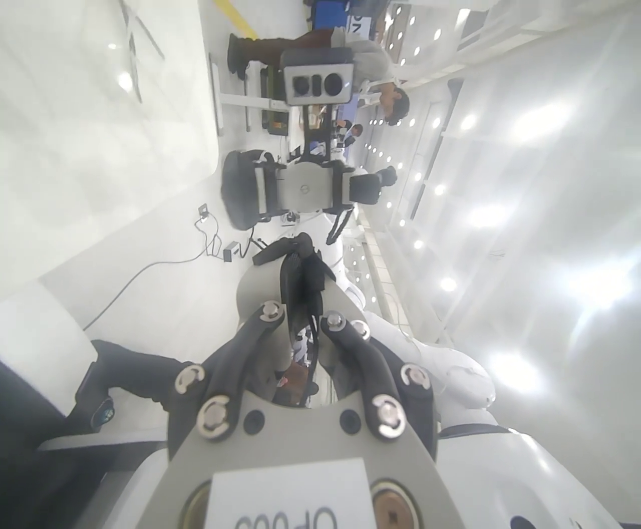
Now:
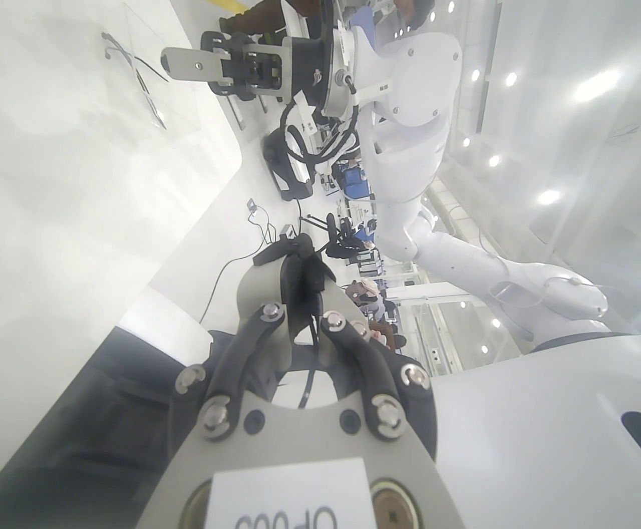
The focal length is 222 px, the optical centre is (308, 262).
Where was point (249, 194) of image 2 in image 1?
[204, 199]
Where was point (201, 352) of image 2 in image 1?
[72, 373]
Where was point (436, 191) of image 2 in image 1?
[372, 253]
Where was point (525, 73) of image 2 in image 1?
[449, 188]
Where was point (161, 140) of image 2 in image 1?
[131, 111]
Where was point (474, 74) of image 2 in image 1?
[417, 175]
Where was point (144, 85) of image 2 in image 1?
[134, 47]
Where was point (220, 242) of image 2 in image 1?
[150, 238]
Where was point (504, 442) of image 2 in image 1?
out of view
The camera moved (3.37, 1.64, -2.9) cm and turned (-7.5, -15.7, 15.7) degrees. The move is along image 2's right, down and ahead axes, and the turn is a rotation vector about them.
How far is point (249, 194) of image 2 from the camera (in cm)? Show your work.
Same point in image 1: (204, 199)
Lens distortion: small
Without the rotation = (204, 199) rotated by (7.5, 15.7, -15.7) degrees = (252, 195)
Disparity in x = 252 − 249 = 3 px, too small to triangulate
Estimated depth ≈ 185.0 cm
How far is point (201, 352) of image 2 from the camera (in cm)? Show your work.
Same point in image 1: (72, 373)
Lens distortion: small
Without the rotation = (72, 373) rotated by (7.5, 15.7, -15.7) degrees = (207, 360)
Disparity in y = 360 − 352 = 8 px, too small to triangulate
Estimated depth ≈ 70.5 cm
